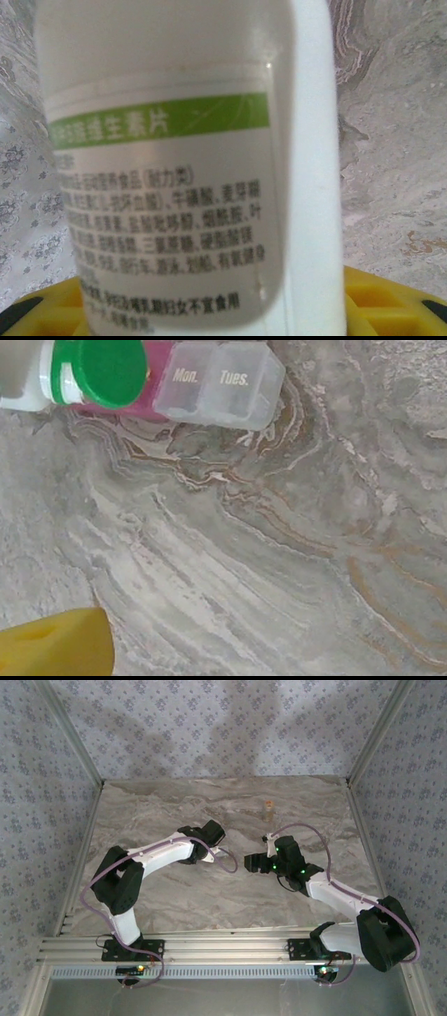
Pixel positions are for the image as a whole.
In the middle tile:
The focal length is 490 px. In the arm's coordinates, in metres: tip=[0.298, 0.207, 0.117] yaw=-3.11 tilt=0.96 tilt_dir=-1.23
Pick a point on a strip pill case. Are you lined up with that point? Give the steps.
Strip pill case: at (220, 383)
Going straight down, the gripper lands at: (410, 649)
Error right in the image ≈ -0.067 m
Error up in the image ≈ 0.115 m
Image right, in the arm's axes = (cos(yaw), sin(yaw)) = (cos(-3.11), sin(-3.11)) = (-1.000, -0.032)
Image up, in the arm's axes = (-sin(yaw), cos(yaw)) = (0.032, -1.000)
Move = error right · image right + error up · image up = -0.067 · (-1.000, -0.032) + 0.115 · (0.032, -1.000) = (0.071, -0.113) m
New position = tip + move = (0.298, 0.207) + (0.071, -0.113) = (0.369, 0.094) m
Distance to move = √(0.071² + (-0.113)²) = 0.133 m
Lined up (within 0.02 m)? 0.133 ≥ 0.02, so no
